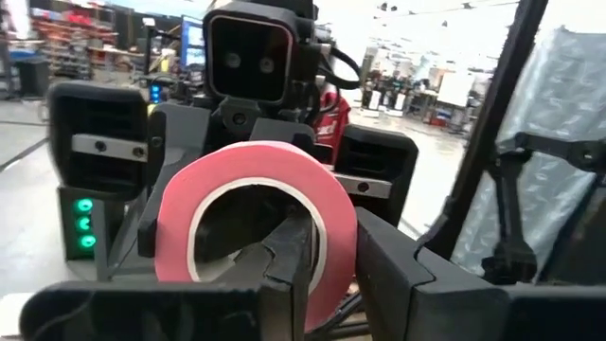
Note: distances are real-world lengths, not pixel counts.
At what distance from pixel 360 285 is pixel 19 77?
5.995m

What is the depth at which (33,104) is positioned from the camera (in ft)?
14.643

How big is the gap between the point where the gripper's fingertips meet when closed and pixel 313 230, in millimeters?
21

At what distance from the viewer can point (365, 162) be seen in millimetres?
171

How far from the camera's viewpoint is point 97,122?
16.1cm

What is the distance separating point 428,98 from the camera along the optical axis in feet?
18.120

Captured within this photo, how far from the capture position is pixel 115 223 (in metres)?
1.665

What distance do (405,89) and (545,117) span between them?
12.220ft

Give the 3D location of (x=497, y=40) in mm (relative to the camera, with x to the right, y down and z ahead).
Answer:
(3253, -2251, 5127)

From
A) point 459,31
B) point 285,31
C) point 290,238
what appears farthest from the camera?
point 459,31

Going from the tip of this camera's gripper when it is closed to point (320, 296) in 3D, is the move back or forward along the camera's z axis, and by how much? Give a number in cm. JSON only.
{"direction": "back", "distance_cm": 1.7}

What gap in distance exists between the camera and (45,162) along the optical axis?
118.32 inches

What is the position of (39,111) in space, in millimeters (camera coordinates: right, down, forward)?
(-3742, -875, 4268)

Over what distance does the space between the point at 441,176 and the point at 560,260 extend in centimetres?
307.4

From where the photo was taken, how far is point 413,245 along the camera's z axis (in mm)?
75

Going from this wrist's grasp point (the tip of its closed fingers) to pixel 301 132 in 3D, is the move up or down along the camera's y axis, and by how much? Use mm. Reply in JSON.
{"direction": "up", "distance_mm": 39}

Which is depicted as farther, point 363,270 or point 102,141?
point 102,141

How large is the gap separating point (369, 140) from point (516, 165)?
60.1cm

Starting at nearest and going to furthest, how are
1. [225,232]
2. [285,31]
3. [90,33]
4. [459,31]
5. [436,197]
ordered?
[225,232] < [285,31] < [436,197] < [90,33] < [459,31]

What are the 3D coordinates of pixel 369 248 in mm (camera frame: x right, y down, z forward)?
(17, 20, 83)

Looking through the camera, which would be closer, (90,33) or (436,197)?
(436,197)

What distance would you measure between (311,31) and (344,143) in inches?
2.55

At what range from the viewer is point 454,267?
6.5 centimetres

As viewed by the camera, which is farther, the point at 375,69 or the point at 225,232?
the point at 375,69

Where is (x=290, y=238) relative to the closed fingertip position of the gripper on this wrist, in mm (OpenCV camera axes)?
(-14, -2, -30)

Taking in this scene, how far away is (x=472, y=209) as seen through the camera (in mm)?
575

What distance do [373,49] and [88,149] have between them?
5790 millimetres
